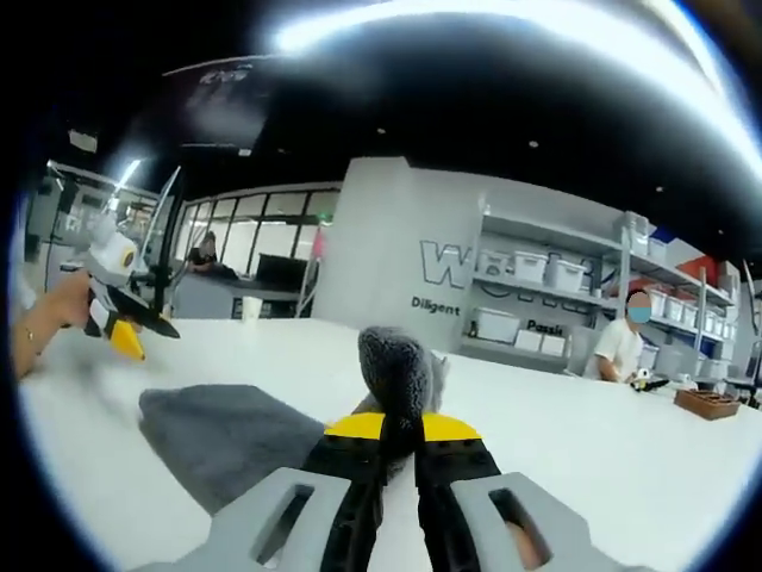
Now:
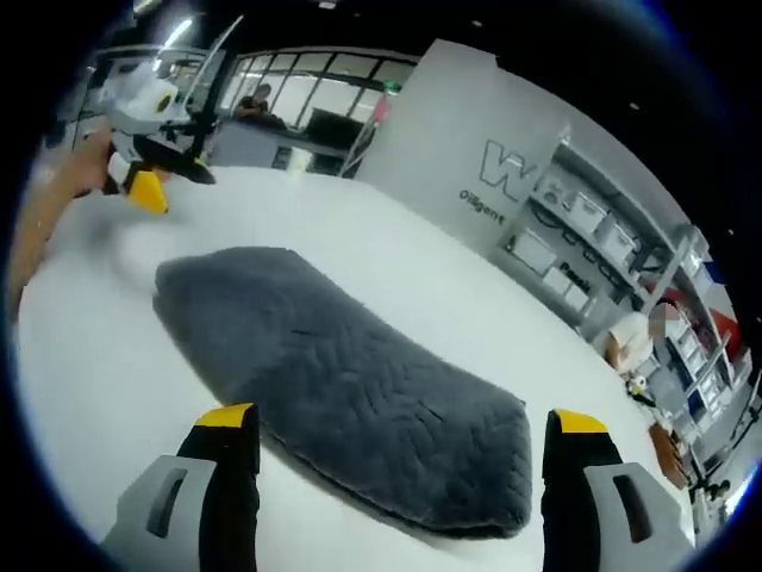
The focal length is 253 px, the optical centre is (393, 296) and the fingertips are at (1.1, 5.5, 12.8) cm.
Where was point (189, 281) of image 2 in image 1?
[167, 404]
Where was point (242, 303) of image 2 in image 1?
[213, 428]
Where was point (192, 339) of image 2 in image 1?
[173, 455]
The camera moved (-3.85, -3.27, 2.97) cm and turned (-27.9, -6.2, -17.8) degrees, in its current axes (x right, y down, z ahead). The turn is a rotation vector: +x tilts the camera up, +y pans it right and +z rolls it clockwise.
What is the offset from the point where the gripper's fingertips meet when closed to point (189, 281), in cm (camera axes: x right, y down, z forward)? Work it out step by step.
Match in image 1: (167, 404)
Lens distortion: too large to triangulate
Depth by eye ≈ 17.4 cm
Right of the camera ≈ -18.6 cm
Down from the camera ≈ -1.4 cm
Offset = (right, down, depth) − fingertips = (-18.6, -1.4, 17.4) − (1.1, 5.5, 12.8) = (-19.7, -6.9, 4.6) cm
Is that point where the fingertips would close? no
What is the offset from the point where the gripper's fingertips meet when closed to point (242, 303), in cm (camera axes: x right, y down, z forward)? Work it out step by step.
Match in image 1: (213, 428)
Lens distortion: too large to triangulate
Depth by eye ≈ 19.4 cm
Right of the camera ≈ -13.4 cm
Down from the camera ≈ 0.6 cm
Offset = (right, down, depth) − fingertips = (-13.4, 0.6, 19.4) − (1.1, 5.5, 12.8) = (-14.5, -4.9, 6.6) cm
Is that point where the fingertips would close? no
